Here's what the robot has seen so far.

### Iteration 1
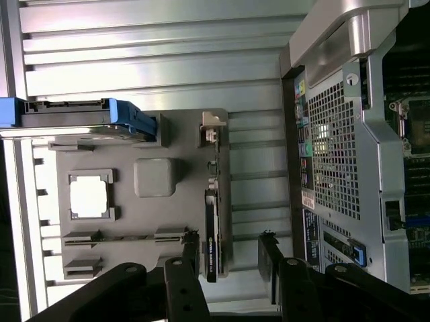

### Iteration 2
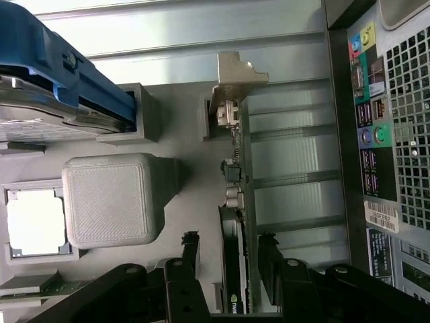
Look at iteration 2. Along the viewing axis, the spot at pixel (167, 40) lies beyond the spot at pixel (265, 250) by 9.8 centimeters.
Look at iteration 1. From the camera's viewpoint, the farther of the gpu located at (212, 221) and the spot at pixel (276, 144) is the spot at pixel (276, 144).
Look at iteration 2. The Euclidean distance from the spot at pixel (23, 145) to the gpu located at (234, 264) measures 17.6 centimeters.
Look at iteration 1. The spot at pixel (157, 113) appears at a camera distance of 29.5 centimeters.
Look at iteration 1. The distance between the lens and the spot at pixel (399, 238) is 17.5 centimeters.
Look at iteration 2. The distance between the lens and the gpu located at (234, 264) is 14.5 centimeters.
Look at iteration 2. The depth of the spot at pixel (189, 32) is 22.4 centimeters.
